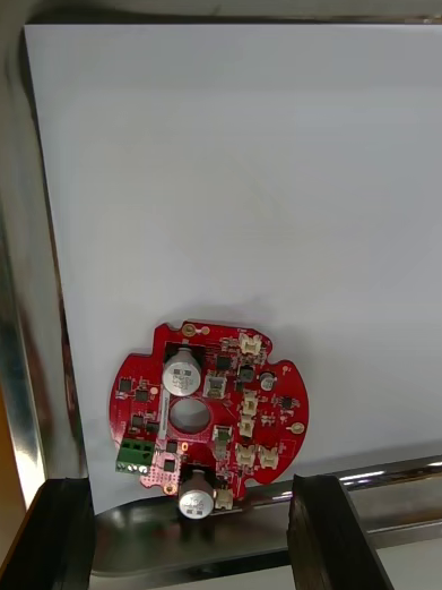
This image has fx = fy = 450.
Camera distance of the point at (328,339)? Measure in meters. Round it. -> I'd estimate 0.21 meters.
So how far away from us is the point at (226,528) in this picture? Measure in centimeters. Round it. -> It's roughly 22 centimeters from the lens.
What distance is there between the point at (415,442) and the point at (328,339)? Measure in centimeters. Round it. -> It comes to 9 centimeters.
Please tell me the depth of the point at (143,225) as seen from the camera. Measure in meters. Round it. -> I'd say 0.18 meters.
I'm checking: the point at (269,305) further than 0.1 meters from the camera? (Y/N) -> Y
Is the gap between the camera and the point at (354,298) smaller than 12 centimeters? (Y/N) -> N
